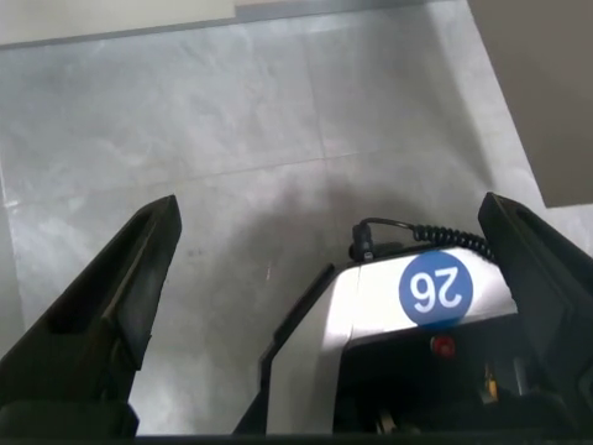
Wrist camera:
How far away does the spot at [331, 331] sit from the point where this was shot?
47.4 cm

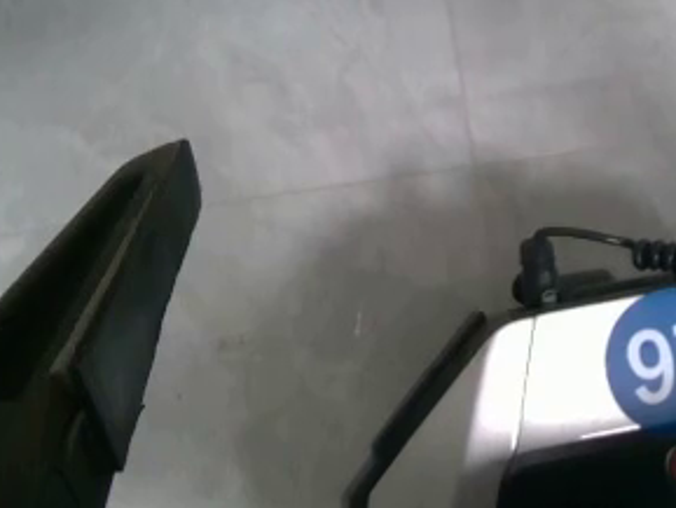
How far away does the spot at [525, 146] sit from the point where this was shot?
72.8 cm

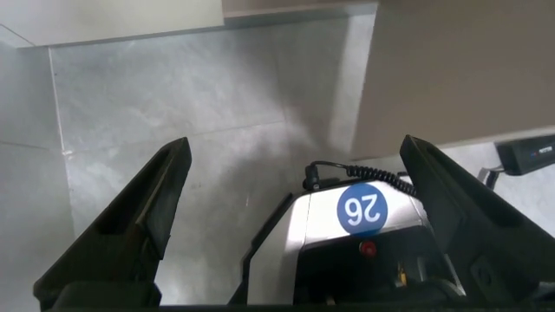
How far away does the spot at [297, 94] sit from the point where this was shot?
75.4 cm

